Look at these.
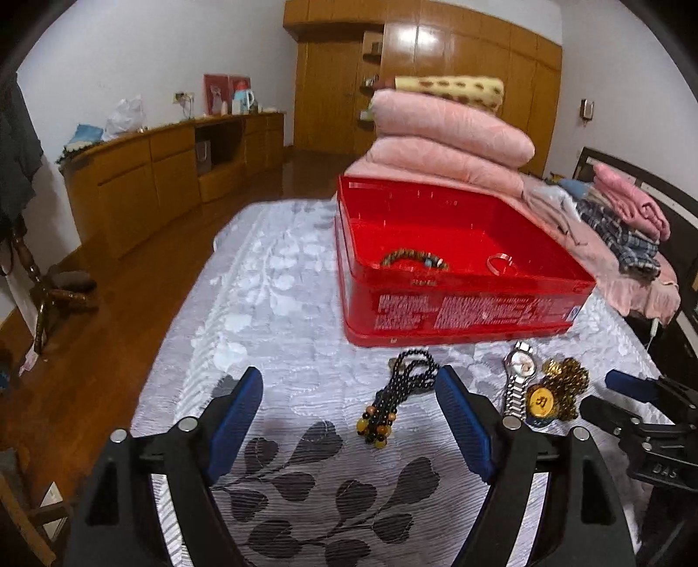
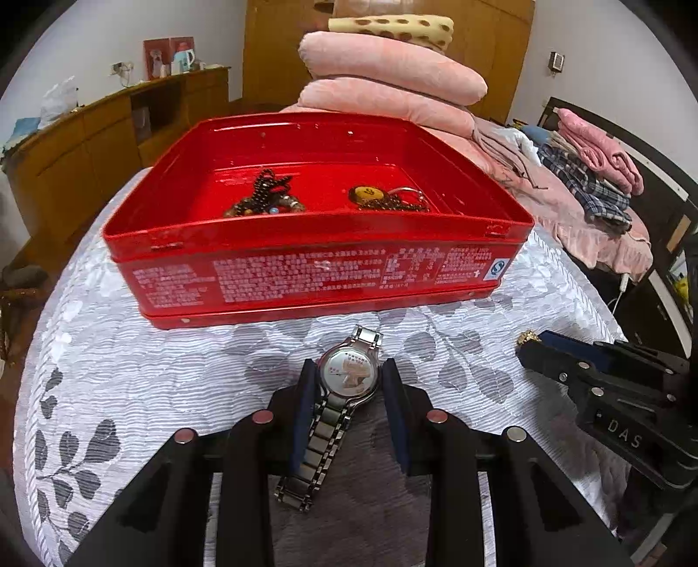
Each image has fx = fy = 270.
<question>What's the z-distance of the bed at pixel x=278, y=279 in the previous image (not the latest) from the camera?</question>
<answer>24.5 cm.</answer>
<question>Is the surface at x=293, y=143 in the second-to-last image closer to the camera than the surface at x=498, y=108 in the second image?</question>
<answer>No.</answer>
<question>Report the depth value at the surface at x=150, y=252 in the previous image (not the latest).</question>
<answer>114.7 cm.</answer>
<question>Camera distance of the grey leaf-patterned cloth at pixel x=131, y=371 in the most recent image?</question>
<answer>10.8 cm.</answer>
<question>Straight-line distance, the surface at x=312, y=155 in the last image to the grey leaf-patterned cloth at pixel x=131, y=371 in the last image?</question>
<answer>28.3 cm.</answer>
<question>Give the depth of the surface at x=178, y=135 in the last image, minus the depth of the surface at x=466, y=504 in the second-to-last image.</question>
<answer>129.0 cm.</answer>
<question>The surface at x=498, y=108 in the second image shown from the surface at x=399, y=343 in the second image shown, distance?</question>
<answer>365.5 cm.</answer>
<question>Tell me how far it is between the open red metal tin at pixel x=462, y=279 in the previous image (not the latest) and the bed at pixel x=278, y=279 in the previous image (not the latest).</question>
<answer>16.2 cm.</answer>
